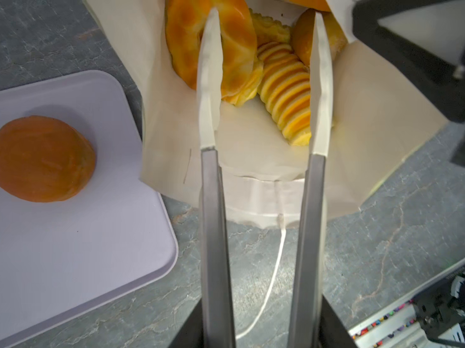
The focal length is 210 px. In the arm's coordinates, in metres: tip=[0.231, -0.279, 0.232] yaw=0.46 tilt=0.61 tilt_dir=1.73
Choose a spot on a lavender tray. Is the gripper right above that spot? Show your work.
Lavender tray: at (49, 255)
Spot straight below the gripper: (224, 242)
Offset right in the image ≈ -0.214 m
Offset up in the image ≈ -0.007 m
Image right, in the arm's axes = (cos(yaw), sin(yaw)) = (cos(0.46), sin(0.46)) = (0.896, 0.444)
Image up, in the arm's axes = (-sin(yaw), cos(yaw)) = (-0.444, 0.896)
Move = offset right × image right + offset up × image up = -0.214 × (0.896, 0.444) + (-0.007) × (-0.444, 0.896) = (-0.189, -0.101) m
Target = tip + move = (0.231, -0.279) + (-0.189, -0.101) = (0.042, -0.380) m
Length of the move = √((-0.189)² + (-0.101)²) = 0.214 m
Lined up (within 0.02 m)? 0.214 ≥ 0.02, so no
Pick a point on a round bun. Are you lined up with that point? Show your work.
Round bun: at (301, 38)
Spot straight below the gripper: (224, 242)
Offset right in the image ≈ 0.079 m
Offset up in the image ≈ 0.224 m
Image right, in the arm's axes = (cos(yaw), sin(yaw)) = (cos(0.46), sin(0.46)) = (0.896, 0.444)
Image up, in the arm's axes = (-sin(yaw), cos(yaw)) = (-0.444, 0.896)
Move = offset right × image right + offset up × image up = 0.079 × (0.896, 0.444) + 0.224 × (-0.444, 0.896) = (-0.029, 0.236) m
Target = tip + move = (0.231, -0.279) + (-0.029, 0.236) = (0.202, -0.043) m
Length of the move = √((-0.029)² + 0.236²) = 0.238 m
Lined up (within 0.02 m)? 0.238 ≥ 0.02, so no
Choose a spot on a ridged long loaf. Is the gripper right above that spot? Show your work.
Ridged long loaf: at (288, 95)
Spot straight below the gripper: (224, 242)
Offset right in the image ≈ 0.063 m
Offset up in the image ≈ 0.162 m
Image right, in the arm's axes = (cos(yaw), sin(yaw)) = (cos(0.46), sin(0.46)) = (0.896, 0.444)
Image up, in the arm's axes = (-sin(yaw), cos(yaw)) = (-0.444, 0.896)
Move = offset right × image right + offset up × image up = 0.063 × (0.896, 0.444) + 0.162 × (-0.444, 0.896) = (-0.015, 0.173) m
Target = tip + move = (0.231, -0.279) + (-0.015, 0.173) = (0.216, -0.106) m
Length of the move = √((-0.015)² + 0.173²) = 0.174 m
Lined up (within 0.02 m)? 0.174 ≥ 0.02, so no
